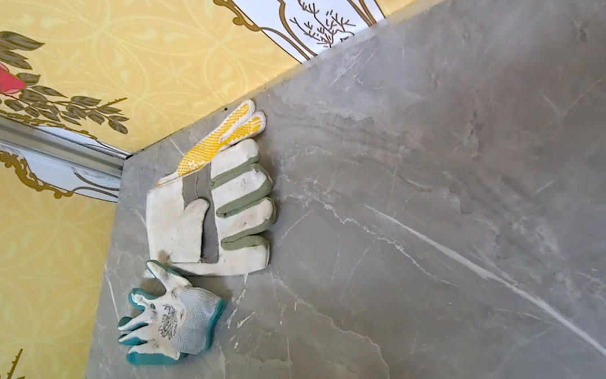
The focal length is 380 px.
<question>At what distance from the camera does the surface at (x=86, y=30) appear in cm? Round it. Write numbers in words.</question>
<answer>Forty-seven centimetres.</answer>
<question>Check: the surface at (x=176, y=74) nearer than 20 centimetres to camera? Write 1 for yes and 0 for no.</question>
<answer>0</answer>
<question>How far does the surface at (x=400, y=96) lie from the point of view of this shot in cm? Round it. Write numbers in words.</question>
<answer>Thirty-five centimetres.</answer>
<question>Please give distance of the surface at (x=490, y=297) from the surface at (x=86, y=30). (Unit: cm) Round it. Write numbers in words.</question>
<answer>Forty-nine centimetres.</answer>
